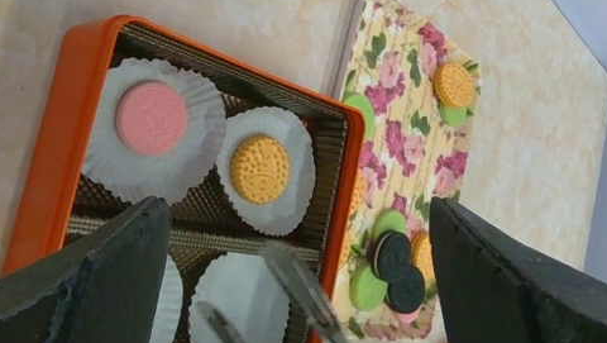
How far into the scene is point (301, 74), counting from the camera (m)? 0.427 metres
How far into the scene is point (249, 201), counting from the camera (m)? 0.386 metres
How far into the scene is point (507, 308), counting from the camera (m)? 0.095 metres
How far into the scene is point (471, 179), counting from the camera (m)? 0.631 metres
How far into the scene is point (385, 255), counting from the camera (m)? 0.487 metres
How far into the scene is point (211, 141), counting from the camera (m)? 0.348 metres
